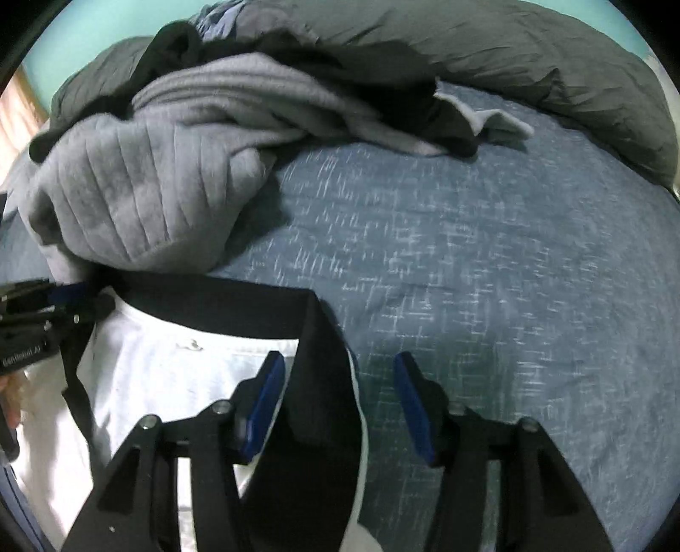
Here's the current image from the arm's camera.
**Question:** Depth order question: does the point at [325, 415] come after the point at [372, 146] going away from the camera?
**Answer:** No.

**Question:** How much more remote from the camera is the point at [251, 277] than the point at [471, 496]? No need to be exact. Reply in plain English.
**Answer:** The point at [251, 277] is farther by 0.12 m.

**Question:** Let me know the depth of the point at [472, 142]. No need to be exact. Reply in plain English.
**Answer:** Close to 0.21 m.

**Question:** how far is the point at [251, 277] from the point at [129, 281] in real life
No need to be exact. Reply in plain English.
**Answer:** About 0.11 m.

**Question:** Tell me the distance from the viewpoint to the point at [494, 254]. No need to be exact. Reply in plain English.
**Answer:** Its depth is about 0.17 m.

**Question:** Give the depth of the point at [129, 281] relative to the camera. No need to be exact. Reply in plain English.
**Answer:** Depth: 0.16 m.

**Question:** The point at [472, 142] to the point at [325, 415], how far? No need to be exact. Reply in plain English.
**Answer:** Looks like 0.27 m.

